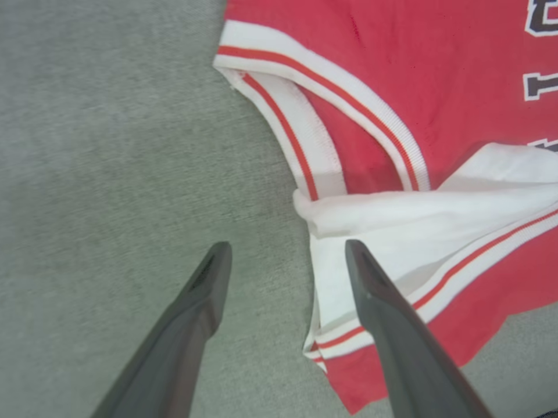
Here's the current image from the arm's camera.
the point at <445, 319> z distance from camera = 0.148 m
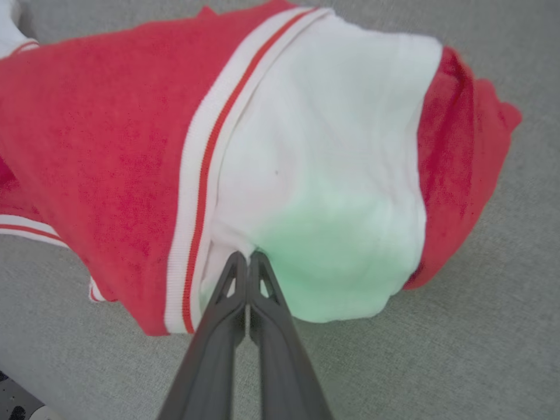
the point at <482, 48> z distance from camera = 0.172 m
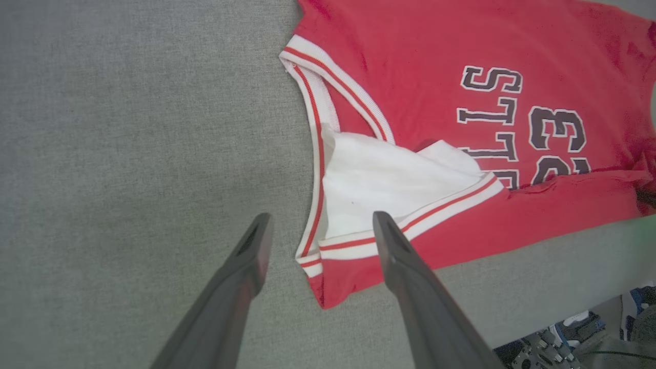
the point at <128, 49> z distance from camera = 0.166 m
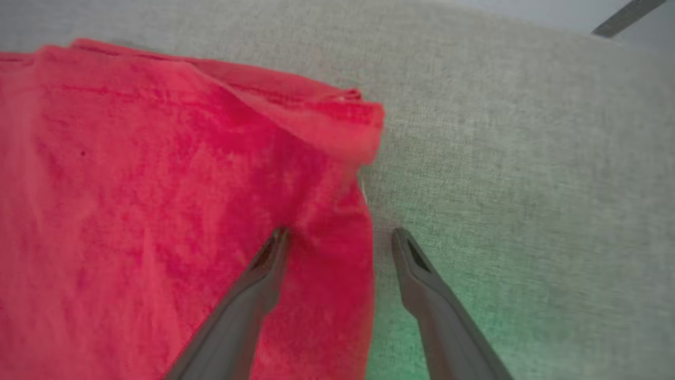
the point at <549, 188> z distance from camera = 0.121 m
